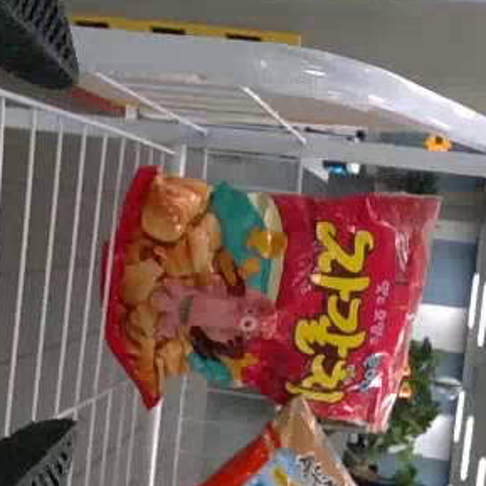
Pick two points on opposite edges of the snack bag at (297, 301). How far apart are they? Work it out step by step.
Physical size ≈ 20.9 cm
Opposite edges: (110, 281), (414, 315)
Size in the image = sqrt((414 - 110)^2 + (315 - 281)^2) = 306 px
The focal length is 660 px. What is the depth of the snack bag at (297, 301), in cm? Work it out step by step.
Distance = focal length * physical size / size in the image = 660 * 20.9 / 306 = 45.1 cm
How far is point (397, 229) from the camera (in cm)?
45.9
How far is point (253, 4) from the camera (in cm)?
153.0
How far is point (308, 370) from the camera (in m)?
0.430
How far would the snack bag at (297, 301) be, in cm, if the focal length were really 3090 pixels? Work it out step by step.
Distance = focal length * physical size / size in the image = 3090 * 20.9 / 306 = 211.0 cm
